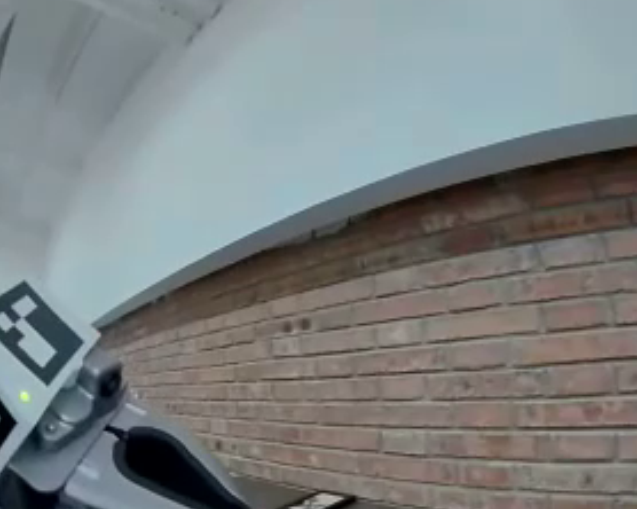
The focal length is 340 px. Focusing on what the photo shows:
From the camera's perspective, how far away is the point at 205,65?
153.0 centimetres

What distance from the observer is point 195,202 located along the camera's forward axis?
1192mm

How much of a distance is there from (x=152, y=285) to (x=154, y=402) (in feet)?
1.811

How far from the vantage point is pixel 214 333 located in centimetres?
119.1

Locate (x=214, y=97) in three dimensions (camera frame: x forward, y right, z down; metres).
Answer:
(1.329, -0.393, -0.581)

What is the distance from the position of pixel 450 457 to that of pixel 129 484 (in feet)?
1.916

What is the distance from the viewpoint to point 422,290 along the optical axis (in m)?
0.686

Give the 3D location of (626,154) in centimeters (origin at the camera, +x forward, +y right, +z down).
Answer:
(47.5, 51.8, -22.0)

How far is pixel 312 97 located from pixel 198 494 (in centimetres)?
88.0

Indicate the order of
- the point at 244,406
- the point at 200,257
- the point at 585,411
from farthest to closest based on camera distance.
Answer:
the point at 200,257
the point at 244,406
the point at 585,411

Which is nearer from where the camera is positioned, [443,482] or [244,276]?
[443,482]

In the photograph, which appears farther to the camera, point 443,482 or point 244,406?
point 244,406

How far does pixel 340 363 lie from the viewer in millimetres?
785

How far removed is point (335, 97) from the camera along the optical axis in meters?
0.822

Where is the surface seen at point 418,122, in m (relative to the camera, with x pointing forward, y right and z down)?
(0.639, 0.173, -0.251)

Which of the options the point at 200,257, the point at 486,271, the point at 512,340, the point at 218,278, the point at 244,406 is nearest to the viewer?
the point at 512,340

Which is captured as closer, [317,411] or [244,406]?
[317,411]

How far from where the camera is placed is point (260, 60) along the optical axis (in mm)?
1155

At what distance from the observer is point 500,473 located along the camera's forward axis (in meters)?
0.465

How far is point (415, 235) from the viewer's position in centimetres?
73.2

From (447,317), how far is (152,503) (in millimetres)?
590

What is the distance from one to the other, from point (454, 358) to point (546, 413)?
20.2 centimetres

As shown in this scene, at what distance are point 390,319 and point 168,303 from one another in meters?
1.113
